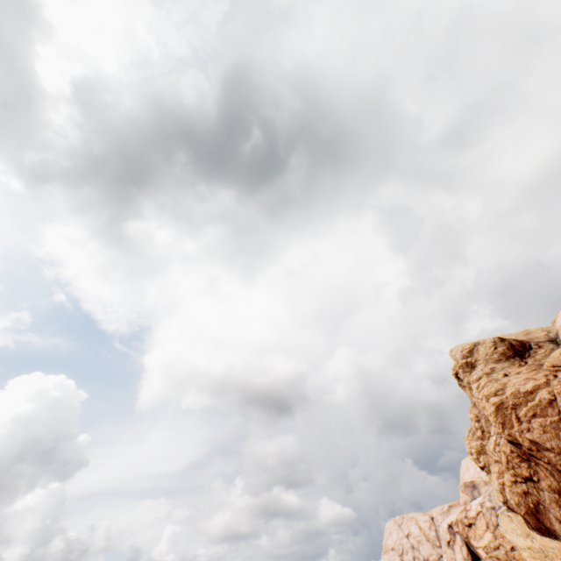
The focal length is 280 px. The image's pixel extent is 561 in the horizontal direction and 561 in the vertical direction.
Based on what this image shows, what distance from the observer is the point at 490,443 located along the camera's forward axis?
1120 inches

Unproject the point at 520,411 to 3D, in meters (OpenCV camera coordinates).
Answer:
(21.10, 11.53, 24.69)

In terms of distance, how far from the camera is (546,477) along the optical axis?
22.8 meters

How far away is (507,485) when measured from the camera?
999 inches

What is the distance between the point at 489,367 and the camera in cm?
3566

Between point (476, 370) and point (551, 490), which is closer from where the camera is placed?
point (551, 490)

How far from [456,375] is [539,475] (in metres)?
17.1

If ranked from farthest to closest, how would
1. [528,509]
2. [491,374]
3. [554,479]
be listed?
[491,374] > [528,509] > [554,479]

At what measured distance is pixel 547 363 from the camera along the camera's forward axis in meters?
27.9

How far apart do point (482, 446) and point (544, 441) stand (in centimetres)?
851

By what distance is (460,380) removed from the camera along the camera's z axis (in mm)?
39188

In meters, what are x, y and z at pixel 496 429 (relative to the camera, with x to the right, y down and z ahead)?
(19.87, 13.74, 25.80)

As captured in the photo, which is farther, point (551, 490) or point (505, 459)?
point (505, 459)

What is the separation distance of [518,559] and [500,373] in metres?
67.7

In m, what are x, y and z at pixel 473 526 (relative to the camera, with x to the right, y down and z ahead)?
(55.04, 70.02, 79.88)

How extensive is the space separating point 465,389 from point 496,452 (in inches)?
467

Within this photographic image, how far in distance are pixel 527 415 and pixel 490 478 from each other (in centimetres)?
966

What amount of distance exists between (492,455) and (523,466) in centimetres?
410

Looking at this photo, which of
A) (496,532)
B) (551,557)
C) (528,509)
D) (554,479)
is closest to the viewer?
(554,479)

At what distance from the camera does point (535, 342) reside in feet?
115

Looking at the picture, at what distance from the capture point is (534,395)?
24516 mm

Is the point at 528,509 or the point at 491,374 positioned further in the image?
the point at 491,374

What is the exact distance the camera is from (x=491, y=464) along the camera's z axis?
28562 millimetres
